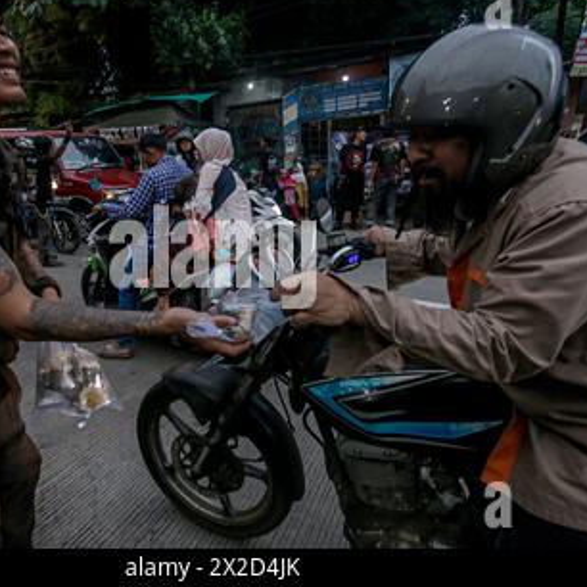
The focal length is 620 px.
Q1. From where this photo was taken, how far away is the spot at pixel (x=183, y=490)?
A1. approx. 2.13 meters

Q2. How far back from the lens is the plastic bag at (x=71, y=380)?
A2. approx. 1.62 meters

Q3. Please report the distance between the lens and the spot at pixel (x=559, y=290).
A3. approx. 1.09 meters

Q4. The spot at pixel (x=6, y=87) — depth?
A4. approx. 1.39 meters

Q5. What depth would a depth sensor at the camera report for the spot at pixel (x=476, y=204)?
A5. approx. 1.32 meters

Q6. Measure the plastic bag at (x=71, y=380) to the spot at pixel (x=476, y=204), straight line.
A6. approx. 1.07 meters

